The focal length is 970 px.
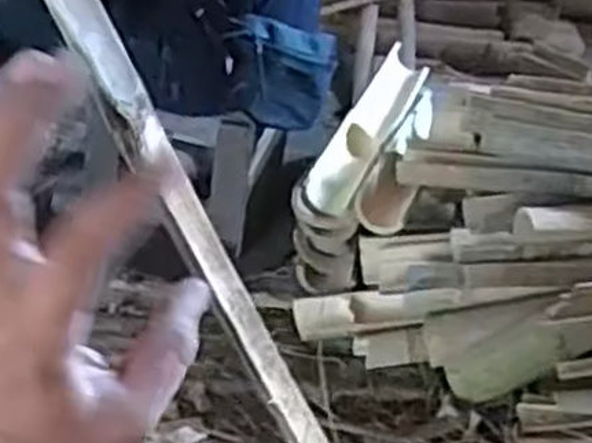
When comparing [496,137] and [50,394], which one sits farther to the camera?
[496,137]

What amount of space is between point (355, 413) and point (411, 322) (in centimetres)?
15.8

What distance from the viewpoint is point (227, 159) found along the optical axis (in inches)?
60.17

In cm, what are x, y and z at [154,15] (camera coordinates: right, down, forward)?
(-19.8, -28.9, 137.0)

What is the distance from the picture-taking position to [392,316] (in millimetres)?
1426

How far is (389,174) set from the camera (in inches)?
56.67

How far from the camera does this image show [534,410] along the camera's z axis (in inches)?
50.30

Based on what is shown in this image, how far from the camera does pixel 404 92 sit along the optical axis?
5.793 ft

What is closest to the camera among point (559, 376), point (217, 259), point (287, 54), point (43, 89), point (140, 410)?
point (43, 89)

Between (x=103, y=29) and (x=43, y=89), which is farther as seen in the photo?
(x=103, y=29)

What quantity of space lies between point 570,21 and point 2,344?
2693mm

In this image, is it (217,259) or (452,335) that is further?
(452,335)

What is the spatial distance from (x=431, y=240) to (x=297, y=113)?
0.895 ft

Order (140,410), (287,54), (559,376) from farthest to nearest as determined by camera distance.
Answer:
(287,54) > (559,376) > (140,410)

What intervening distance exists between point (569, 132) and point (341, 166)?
0.360 meters

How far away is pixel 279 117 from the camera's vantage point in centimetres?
143.7

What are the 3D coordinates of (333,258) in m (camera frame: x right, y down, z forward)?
(0.056, 0.056, 1.461)

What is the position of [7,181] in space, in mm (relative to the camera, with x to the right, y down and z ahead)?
(-102, -14, 345)

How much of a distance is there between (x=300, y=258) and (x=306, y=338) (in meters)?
0.132

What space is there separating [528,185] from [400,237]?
20.6 centimetres

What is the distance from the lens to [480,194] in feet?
4.632

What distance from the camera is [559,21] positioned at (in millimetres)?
2813

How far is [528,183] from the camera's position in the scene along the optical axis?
4.478ft
